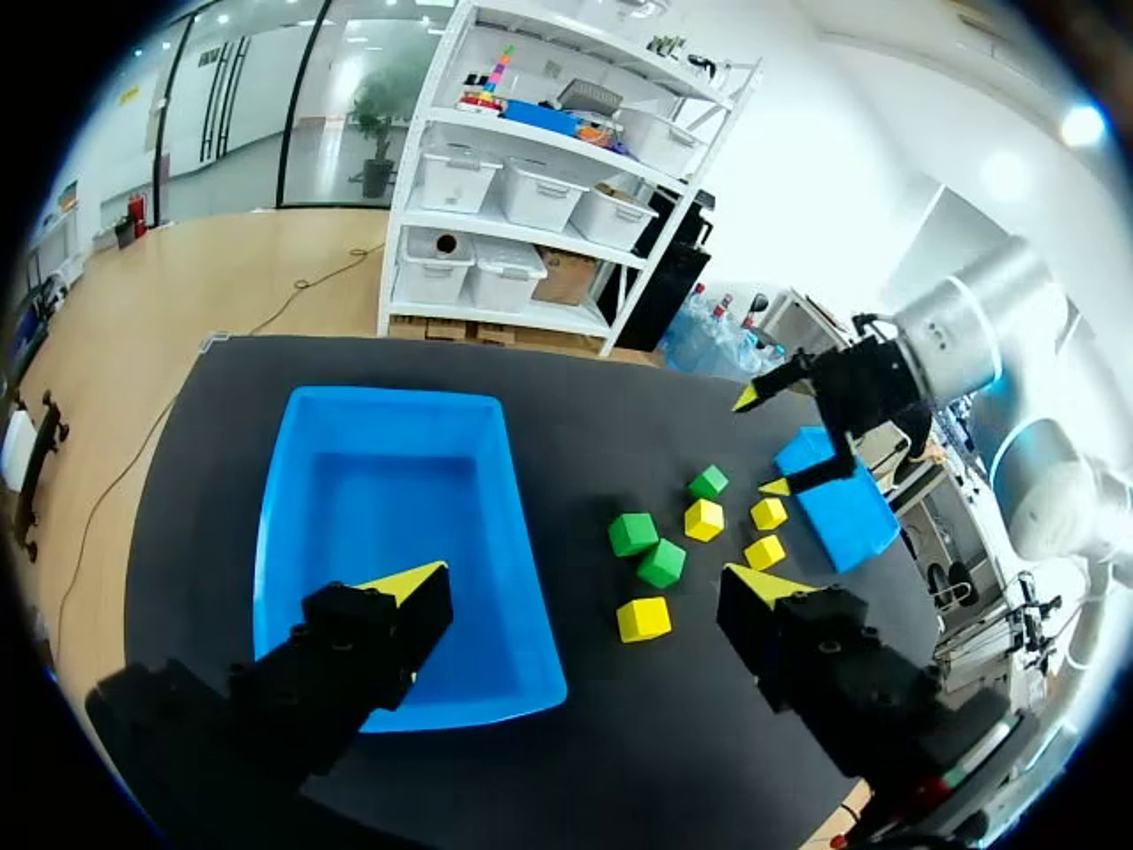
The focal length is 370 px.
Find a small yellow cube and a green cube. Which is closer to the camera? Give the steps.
Small yellow cube: at (765, 553), depth ≈ 35.9 cm
Green cube: at (631, 532), depth ≈ 31.2 cm
Compare the depths: 31.2 < 35.9
Answer: green cube
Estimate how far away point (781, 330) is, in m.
2.766
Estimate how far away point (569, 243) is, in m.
1.360
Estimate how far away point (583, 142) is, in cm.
107.0
